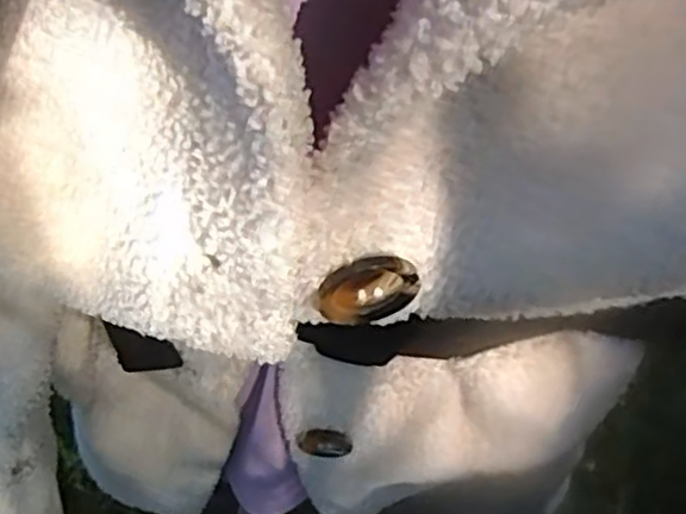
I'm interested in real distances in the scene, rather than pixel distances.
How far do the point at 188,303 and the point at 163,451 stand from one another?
21.7 cm

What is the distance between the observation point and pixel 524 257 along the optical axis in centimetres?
20.3

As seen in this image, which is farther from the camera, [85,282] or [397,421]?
[397,421]

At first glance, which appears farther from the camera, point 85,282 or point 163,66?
point 85,282

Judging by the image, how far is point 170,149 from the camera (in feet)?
0.61

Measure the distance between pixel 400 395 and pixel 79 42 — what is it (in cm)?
19.7

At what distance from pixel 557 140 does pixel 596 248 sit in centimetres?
2.9

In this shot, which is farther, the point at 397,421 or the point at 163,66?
the point at 397,421

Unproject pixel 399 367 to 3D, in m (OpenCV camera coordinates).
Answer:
(0.021, 0.046, 0.319)

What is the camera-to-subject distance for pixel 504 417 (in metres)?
0.33

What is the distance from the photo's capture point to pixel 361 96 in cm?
14.9

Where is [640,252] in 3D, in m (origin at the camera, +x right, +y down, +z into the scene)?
(0.068, 0.001, 0.201)

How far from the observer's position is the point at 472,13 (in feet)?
0.44

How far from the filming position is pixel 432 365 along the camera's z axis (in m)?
0.32

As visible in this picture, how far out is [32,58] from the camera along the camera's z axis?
0.19 m

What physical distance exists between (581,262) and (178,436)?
252 mm

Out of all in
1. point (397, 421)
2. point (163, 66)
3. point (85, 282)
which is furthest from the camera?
point (397, 421)

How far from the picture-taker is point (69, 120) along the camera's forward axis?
0.20m

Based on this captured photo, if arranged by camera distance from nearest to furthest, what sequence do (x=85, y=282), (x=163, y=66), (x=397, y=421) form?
(x=163, y=66) < (x=85, y=282) < (x=397, y=421)

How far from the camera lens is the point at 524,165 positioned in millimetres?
194

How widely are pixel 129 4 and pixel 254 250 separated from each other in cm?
6.1

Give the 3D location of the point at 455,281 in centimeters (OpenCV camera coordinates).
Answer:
(2.7, 0.7, 20.4)

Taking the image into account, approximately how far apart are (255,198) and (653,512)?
1297 millimetres
